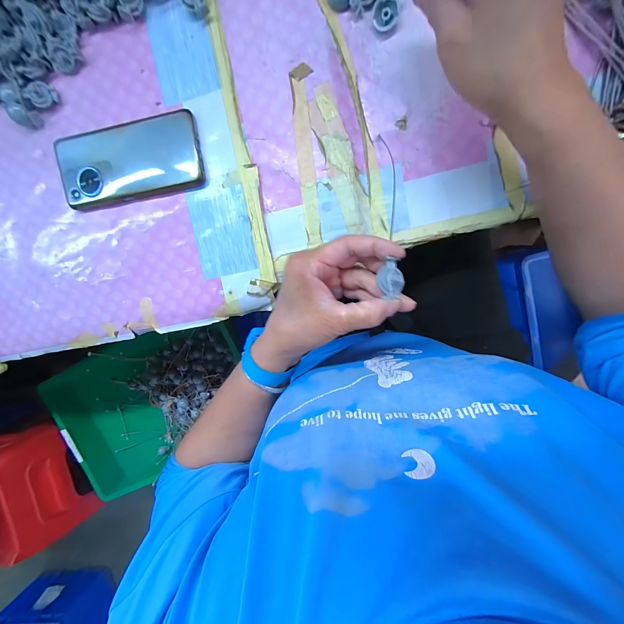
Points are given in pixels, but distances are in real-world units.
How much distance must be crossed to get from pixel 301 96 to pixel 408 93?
0.108 meters

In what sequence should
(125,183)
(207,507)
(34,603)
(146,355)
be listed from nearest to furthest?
1. (207,507)
2. (125,183)
3. (146,355)
4. (34,603)

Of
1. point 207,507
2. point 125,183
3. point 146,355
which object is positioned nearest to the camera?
point 207,507

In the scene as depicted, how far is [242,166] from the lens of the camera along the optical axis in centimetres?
29.9

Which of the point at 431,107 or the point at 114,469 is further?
the point at 114,469

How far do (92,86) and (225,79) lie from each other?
6.04 inches

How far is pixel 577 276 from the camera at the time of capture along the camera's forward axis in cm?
25.7

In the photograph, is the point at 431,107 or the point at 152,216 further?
the point at 152,216

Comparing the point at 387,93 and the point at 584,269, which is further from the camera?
the point at 387,93

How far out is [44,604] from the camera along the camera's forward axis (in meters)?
1.198

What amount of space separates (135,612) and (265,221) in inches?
12.73

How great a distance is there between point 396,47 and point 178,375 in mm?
718

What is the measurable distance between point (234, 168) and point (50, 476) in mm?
983

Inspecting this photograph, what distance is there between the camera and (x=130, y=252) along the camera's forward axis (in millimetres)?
328

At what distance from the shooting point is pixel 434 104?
27.7cm

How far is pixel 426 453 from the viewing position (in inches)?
7.69

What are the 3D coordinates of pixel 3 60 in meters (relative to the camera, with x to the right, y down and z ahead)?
(-0.323, -0.264, 0.289)

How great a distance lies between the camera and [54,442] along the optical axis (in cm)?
77.7

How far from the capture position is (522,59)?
0.176m

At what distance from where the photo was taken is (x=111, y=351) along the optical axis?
0.737m

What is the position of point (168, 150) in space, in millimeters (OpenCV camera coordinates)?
(-155, -174, 299)

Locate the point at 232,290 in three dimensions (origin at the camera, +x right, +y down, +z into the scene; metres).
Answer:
(-0.093, -0.025, 0.322)

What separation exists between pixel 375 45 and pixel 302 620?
447 mm
